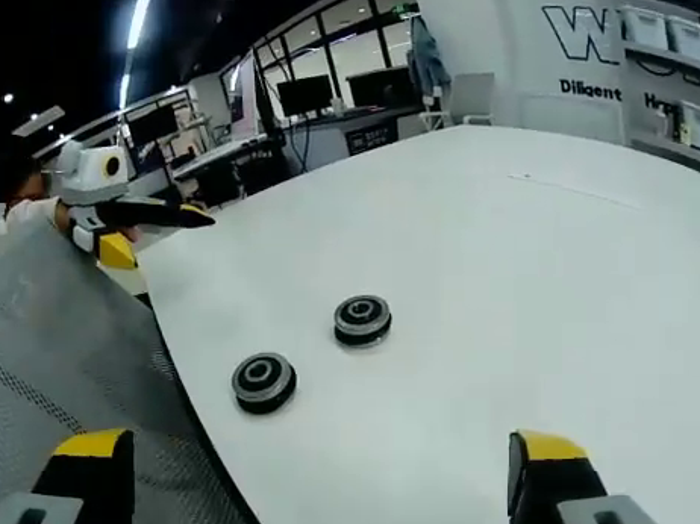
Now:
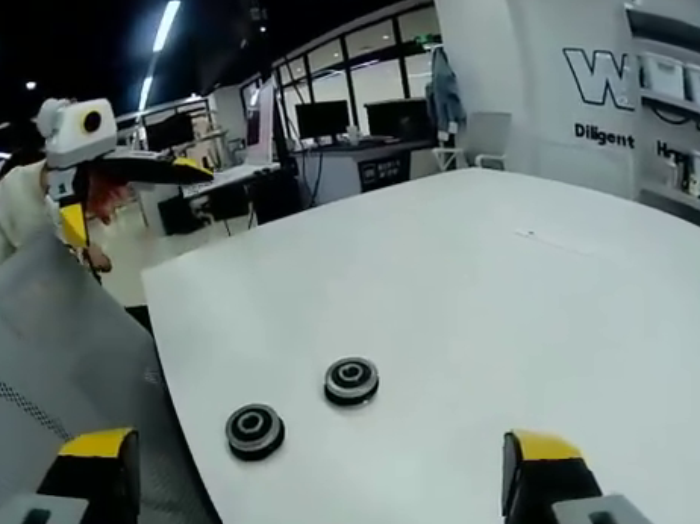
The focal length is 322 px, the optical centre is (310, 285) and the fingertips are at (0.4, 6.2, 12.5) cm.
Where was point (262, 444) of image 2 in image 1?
[272, 394]
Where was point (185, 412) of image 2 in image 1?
[188, 374]
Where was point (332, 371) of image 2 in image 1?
[341, 310]
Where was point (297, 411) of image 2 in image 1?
[307, 354]
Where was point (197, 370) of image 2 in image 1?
[199, 334]
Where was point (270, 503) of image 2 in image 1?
[284, 458]
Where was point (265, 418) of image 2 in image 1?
[274, 366]
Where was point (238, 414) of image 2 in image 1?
[245, 364]
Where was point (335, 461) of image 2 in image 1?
[352, 403]
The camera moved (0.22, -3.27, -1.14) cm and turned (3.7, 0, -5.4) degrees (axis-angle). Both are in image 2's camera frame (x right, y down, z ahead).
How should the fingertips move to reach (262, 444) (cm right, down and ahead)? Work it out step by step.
In image 1: (272, 394)
Lens distortion: too large to triangulate
Depth ≈ 20.2 cm
Right of the camera ≈ -3.3 cm
Down from the camera ≈ 11.0 cm
Offset = (right, down, depth) - fingertips = (-3.3, 11.0, 20.2) - (0.4, 6.2, 12.5) = (-3.7, 4.8, 7.7) cm
Between the fingers? no
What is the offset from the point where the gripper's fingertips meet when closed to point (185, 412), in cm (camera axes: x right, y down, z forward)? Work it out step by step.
In image 1: (188, 374)
Lens distortion: too large to triangulate
Depth ≈ 25.8 cm
Right of the camera ≈ -11.2 cm
Down from the camera ≈ 11.4 cm
Offset = (right, down, depth) - fingertips = (-11.2, 11.4, 25.8) - (0.4, 6.2, 12.5) = (-11.6, 5.2, 13.3) cm
Between the fingers? no
